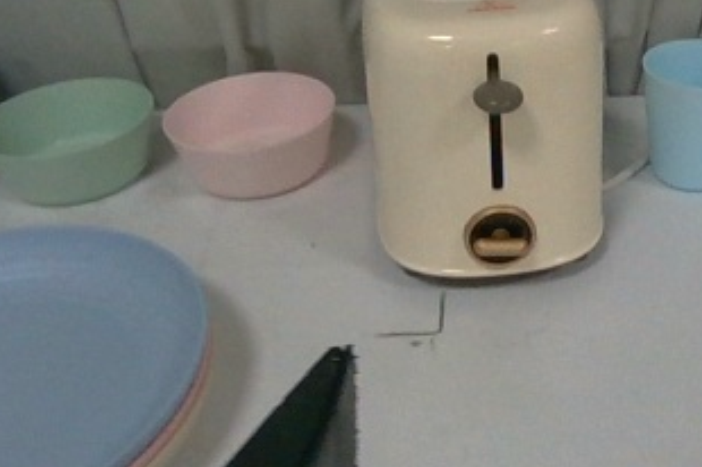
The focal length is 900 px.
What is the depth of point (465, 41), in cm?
45.1
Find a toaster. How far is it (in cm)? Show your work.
Pixel: (485, 80)
Endpoints: (368, 100), (603, 89)
Size in the image = sqrt((603 - 368)**2 + (100 - 89)**2) = 235 px
Actual size ~ 12.6 cm
Depth = focal length * actual size / size in the image = 900 * 12.6 / 235 = 48.3 cm
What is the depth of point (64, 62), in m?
0.692
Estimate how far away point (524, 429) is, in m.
0.428
